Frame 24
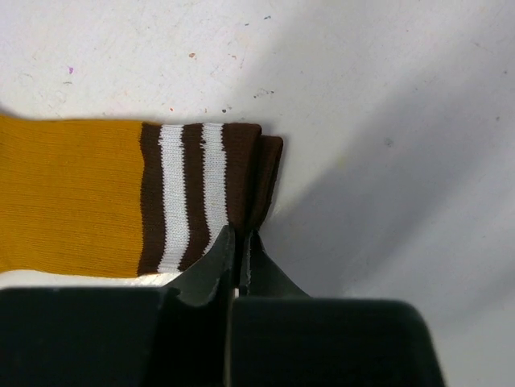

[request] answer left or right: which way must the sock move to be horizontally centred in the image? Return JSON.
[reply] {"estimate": "right"}
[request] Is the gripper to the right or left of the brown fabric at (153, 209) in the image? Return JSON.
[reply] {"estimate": "right"}
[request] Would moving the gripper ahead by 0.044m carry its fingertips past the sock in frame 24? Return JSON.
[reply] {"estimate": true}
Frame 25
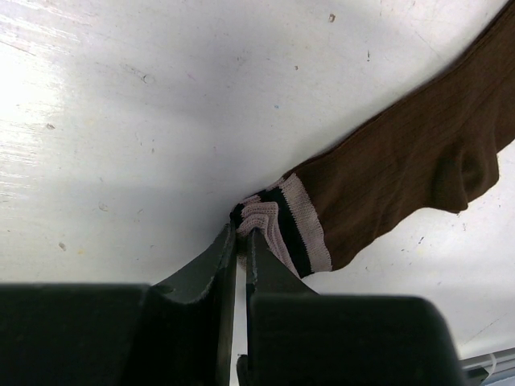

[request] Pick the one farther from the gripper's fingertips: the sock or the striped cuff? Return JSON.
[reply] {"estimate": "sock"}
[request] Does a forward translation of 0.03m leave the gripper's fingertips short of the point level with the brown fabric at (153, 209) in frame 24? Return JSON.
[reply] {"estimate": false}
